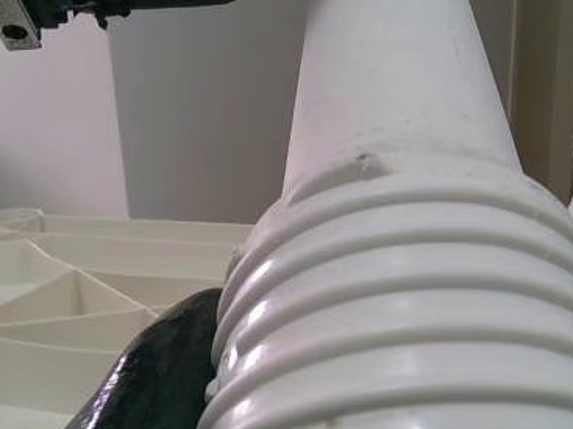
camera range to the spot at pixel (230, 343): 2.6 inches
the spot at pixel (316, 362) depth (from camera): 2.2 inches
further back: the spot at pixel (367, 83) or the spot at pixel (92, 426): the spot at pixel (367, 83)
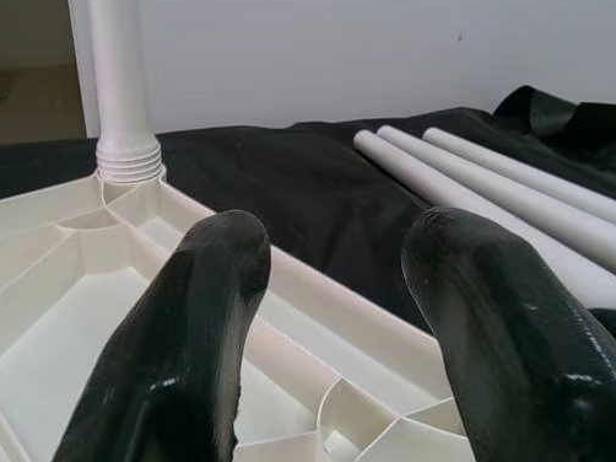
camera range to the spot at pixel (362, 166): 22.2 inches
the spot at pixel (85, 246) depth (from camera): 13.8 inches
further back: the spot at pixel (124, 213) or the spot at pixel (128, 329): the spot at pixel (124, 213)
